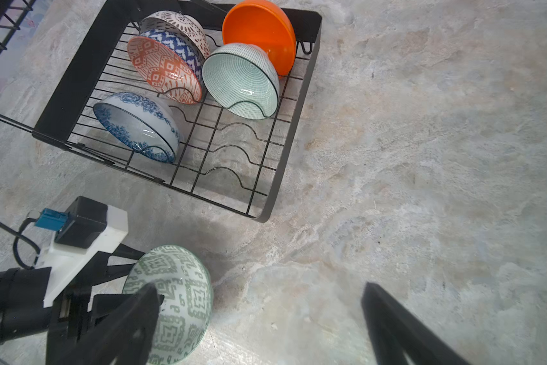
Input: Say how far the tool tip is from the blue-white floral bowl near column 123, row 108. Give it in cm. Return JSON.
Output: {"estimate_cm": 26.3}
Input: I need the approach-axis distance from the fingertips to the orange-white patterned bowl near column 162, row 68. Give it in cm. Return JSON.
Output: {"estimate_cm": 34.8}
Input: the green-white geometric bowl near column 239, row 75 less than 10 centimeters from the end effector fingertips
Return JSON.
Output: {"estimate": false}
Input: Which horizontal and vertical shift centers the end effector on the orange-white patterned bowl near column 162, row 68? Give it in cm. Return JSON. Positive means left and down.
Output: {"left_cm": 16.5, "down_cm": -6.8}
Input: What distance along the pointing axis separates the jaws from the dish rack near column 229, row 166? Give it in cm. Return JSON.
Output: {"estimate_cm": 25.1}
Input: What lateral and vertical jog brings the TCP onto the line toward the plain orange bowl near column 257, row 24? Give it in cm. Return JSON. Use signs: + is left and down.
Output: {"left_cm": 0.2, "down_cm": -12.3}
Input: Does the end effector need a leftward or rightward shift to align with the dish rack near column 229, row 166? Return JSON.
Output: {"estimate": "left"}
